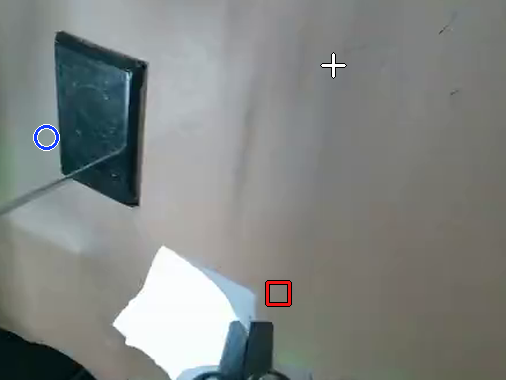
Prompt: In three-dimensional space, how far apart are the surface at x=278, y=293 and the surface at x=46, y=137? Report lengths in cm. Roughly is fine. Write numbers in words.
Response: Forty-one centimetres.

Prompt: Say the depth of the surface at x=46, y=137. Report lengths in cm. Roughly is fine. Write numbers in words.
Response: Sixty-seven centimetres.

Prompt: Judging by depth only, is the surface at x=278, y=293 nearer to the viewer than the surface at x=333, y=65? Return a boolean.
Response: False

